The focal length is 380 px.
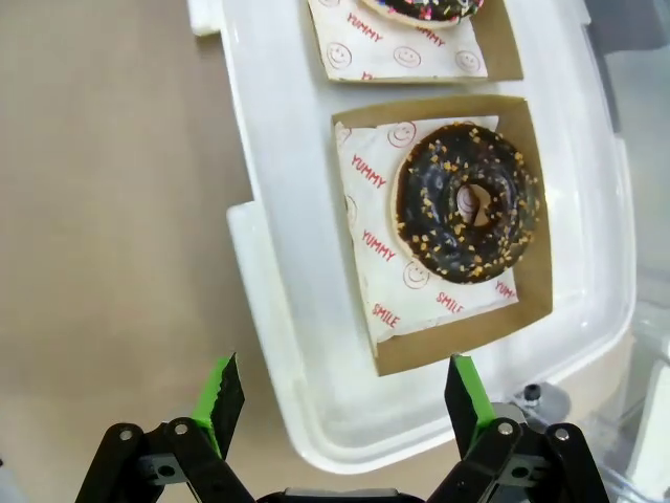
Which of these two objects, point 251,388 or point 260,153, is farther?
point 251,388

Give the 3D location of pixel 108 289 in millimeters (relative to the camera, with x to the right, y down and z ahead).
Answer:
(-138, 18, 201)

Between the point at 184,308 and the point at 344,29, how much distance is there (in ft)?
0.632

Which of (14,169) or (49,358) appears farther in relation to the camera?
(49,358)

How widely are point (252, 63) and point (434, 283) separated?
6.84 inches

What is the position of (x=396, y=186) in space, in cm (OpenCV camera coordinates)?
(3.4, -4.1, 20.7)

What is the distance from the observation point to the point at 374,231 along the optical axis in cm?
22.2

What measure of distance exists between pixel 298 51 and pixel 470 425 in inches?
8.11

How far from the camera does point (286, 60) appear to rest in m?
0.197

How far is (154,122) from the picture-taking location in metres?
0.194

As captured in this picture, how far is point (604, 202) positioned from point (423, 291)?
0.190m

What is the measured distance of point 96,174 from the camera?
0.190 m

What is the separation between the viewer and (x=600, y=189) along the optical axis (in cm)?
26.3

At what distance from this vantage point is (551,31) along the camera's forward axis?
0.232 metres

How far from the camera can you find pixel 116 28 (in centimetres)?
17.8

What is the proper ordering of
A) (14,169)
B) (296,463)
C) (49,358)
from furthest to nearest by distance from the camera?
(296,463), (49,358), (14,169)

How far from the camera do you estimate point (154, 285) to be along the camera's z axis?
0.207 metres

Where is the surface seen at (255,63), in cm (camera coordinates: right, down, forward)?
(-4.5, -11.1, 19.2)

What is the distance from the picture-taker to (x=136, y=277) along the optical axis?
0.204m

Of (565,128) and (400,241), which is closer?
(400,241)

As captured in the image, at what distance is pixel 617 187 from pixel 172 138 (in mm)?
340

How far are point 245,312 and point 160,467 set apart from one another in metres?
0.135

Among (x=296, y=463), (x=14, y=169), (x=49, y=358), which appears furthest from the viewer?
(x=296, y=463)
